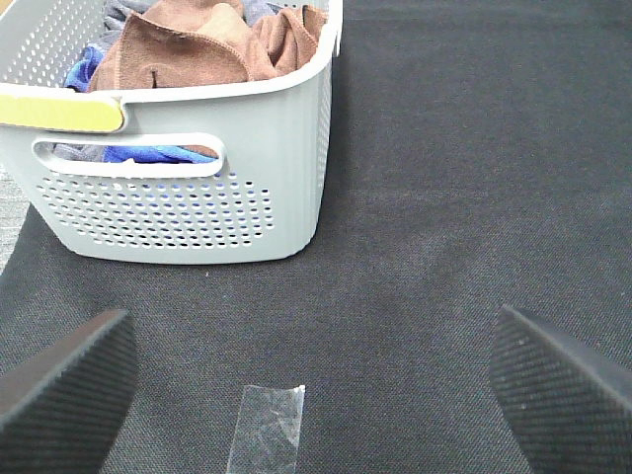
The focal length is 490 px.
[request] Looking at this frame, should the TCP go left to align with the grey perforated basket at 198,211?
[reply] Yes
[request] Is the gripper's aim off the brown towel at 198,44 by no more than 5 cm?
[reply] No
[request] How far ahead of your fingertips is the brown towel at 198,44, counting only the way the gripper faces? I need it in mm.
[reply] 369 mm
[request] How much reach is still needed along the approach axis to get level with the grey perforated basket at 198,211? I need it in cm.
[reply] 23.8 cm
